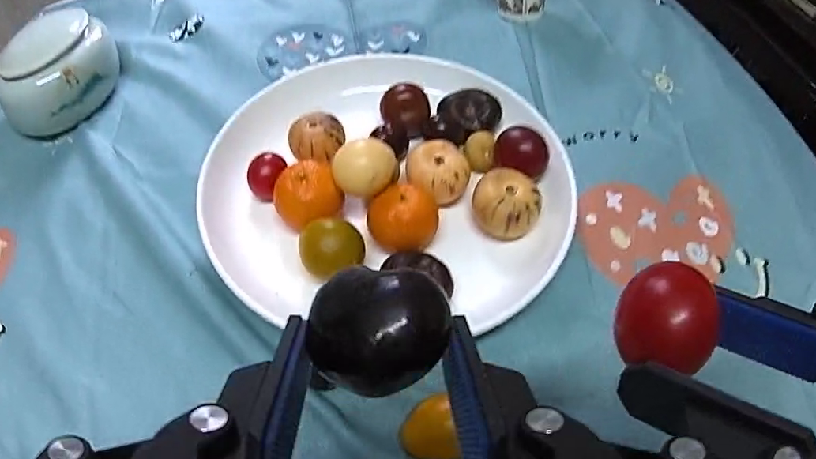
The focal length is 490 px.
> In a list sorted by increasing x-coordinate, would an object exactly at the image centre come after or before the worktop at (75, 304)?
after
> From the camera's viewpoint, on which side of the worktop at (75, 304) is the dark plum at (379, 333) located: right or left?
right
